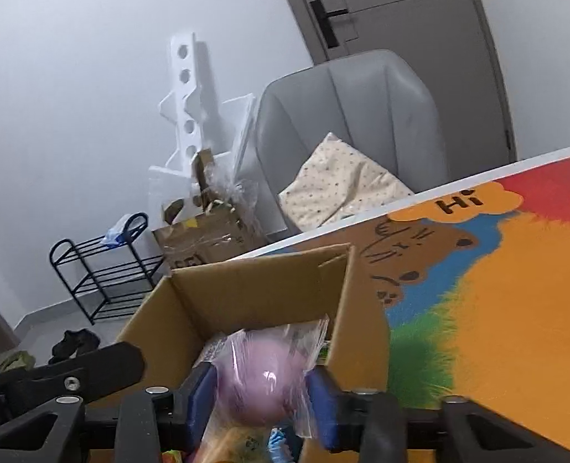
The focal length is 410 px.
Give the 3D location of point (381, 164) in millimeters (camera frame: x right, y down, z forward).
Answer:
(250, -176, 1048)

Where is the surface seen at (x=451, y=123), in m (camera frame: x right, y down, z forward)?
(0.804, -0.536, 1.852)

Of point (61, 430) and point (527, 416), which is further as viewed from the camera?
point (527, 416)

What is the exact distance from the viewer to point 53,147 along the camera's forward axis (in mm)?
1936

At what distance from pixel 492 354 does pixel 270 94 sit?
36.90 inches

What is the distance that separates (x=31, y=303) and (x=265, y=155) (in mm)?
2229

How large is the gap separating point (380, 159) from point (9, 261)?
7.797 ft

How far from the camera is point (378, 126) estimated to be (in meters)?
1.019

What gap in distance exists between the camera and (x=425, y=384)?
264 mm

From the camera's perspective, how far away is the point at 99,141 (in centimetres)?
192.9

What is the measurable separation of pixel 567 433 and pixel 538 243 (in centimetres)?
21.2

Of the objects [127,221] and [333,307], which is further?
[127,221]

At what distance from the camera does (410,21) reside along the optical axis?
1.656 meters

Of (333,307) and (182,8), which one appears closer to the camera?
(333,307)

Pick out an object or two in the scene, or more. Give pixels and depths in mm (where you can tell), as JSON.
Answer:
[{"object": "clear wrapper", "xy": [257, 384]}, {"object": "open box", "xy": [249, 285], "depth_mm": 302}]

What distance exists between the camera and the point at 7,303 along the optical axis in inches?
91.34

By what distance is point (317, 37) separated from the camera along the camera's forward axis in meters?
1.708

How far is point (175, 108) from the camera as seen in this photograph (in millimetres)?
1768
